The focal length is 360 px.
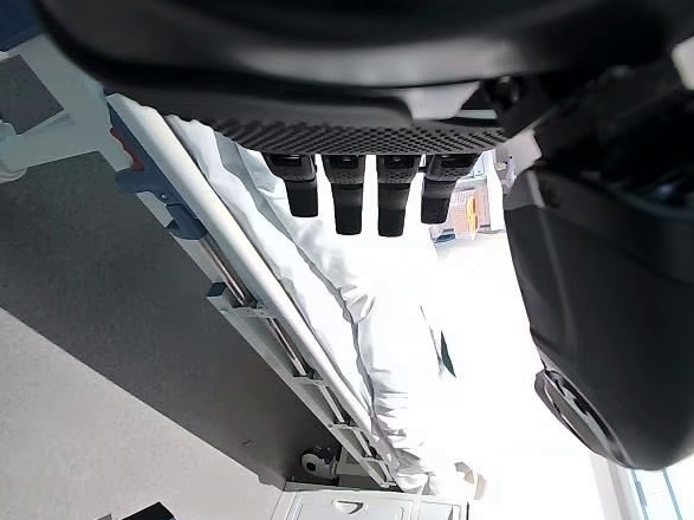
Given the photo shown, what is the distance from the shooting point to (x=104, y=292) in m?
0.728

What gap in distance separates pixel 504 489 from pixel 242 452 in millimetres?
958

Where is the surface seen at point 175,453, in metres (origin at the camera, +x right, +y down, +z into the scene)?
(-0.392, 0.445, 0.838)

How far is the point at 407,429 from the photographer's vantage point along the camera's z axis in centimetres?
80.0

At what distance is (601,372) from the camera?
7.0cm

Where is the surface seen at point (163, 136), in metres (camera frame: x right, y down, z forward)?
(-0.162, -0.110, 0.336)

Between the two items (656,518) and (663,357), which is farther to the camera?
(656,518)

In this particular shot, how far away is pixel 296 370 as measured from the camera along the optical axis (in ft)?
2.126

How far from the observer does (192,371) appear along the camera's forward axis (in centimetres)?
90.1

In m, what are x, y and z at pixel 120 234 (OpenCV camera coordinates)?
(-0.461, -0.051, 0.767)

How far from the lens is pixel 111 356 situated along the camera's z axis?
28.72 inches

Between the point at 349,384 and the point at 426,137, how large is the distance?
652 mm

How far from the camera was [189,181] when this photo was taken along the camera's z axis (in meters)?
0.366

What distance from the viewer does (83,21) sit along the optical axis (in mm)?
47

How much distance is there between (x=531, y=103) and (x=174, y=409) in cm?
97.2

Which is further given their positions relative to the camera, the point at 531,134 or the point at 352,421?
the point at 352,421

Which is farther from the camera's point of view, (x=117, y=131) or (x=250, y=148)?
(x=117, y=131)

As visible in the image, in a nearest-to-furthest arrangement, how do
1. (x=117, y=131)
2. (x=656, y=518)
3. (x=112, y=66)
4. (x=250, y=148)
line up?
1. (x=112, y=66)
2. (x=250, y=148)
3. (x=117, y=131)
4. (x=656, y=518)

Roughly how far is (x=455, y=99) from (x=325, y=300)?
20.26 inches

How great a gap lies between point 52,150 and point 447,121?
550 millimetres

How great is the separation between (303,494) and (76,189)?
1.074 metres

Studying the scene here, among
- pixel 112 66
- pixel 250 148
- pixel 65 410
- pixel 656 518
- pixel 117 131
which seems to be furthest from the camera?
pixel 656 518

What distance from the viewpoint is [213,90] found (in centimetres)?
5.7
